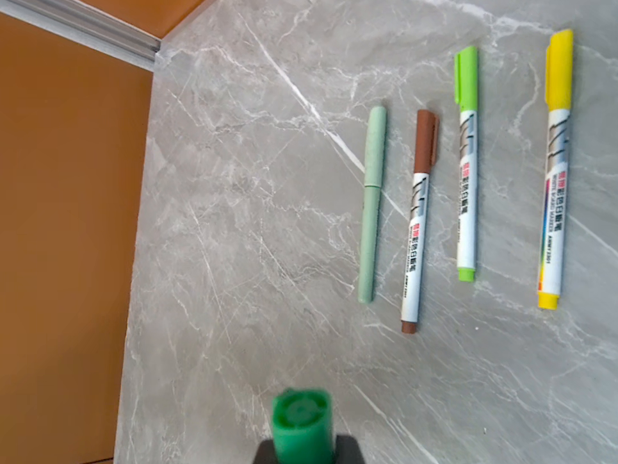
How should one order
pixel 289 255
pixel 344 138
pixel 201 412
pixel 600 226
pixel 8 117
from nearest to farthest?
pixel 600 226
pixel 344 138
pixel 289 255
pixel 201 412
pixel 8 117

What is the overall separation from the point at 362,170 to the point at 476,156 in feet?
0.319

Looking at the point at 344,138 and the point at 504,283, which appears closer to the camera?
the point at 504,283

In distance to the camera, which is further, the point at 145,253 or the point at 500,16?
the point at 145,253

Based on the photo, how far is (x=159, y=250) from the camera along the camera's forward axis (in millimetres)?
597

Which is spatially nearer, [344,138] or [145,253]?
[344,138]

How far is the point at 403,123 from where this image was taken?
12.60 inches

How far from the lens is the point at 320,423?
8.7cm

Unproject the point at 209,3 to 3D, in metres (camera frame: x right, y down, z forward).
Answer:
(-0.138, -0.296, 0.588)

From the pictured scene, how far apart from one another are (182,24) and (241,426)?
1.749 ft

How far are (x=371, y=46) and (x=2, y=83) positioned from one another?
54.2cm

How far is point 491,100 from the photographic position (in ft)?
0.890

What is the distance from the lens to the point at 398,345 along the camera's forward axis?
0.298 meters

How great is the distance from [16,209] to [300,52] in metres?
0.459

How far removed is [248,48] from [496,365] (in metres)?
0.406

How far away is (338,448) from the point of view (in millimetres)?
90

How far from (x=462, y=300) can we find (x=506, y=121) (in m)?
0.107

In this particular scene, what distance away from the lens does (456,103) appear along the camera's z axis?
0.948 feet

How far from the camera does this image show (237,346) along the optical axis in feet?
1.425

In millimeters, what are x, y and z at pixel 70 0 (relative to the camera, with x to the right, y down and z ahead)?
(-363, -330, 646)

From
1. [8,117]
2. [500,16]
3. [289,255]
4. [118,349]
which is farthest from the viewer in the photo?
[118,349]

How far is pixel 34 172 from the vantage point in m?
0.618

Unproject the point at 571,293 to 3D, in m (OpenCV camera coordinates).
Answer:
(0.138, 0.030, 0.226)
